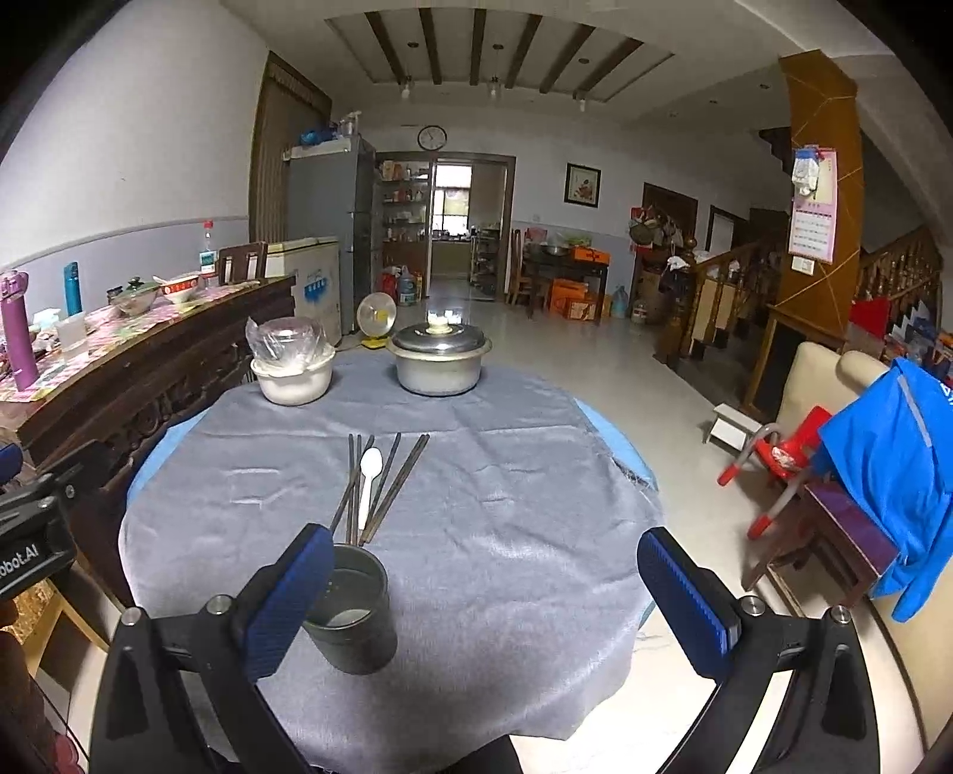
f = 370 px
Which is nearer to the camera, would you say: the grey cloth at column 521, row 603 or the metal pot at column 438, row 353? the grey cloth
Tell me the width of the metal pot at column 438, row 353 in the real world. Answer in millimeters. 198 mm
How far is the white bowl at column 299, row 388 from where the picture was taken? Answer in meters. 0.649 m
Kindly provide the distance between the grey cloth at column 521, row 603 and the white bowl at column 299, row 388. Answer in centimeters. 56.0 cm
